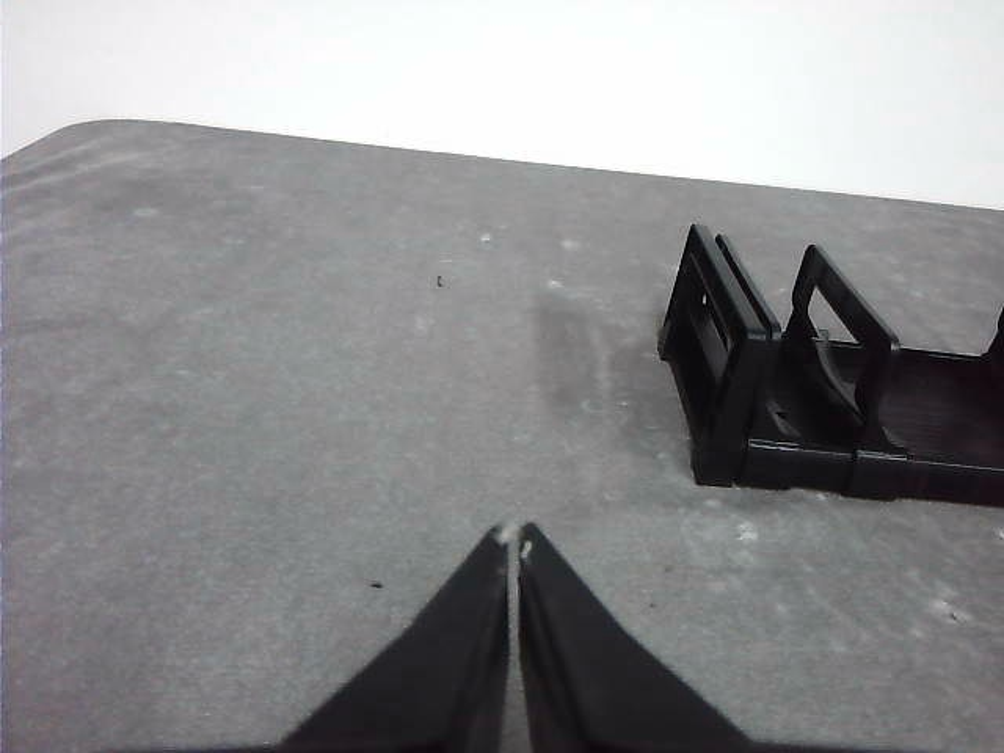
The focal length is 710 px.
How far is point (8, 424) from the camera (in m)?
0.306
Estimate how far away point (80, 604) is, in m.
0.236
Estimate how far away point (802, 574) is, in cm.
28.1
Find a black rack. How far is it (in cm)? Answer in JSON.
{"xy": [869, 416], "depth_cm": 31.8}
